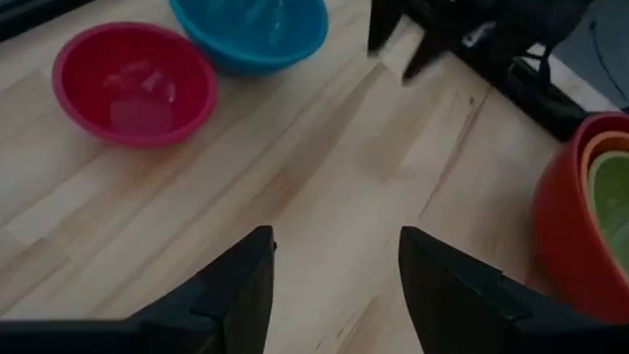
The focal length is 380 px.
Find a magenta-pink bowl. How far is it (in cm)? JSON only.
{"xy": [136, 80], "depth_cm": 33.0}
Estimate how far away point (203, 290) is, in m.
0.067
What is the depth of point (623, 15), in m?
3.031
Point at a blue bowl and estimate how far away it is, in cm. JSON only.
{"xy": [245, 14], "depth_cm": 40.2}
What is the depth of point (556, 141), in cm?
54.0
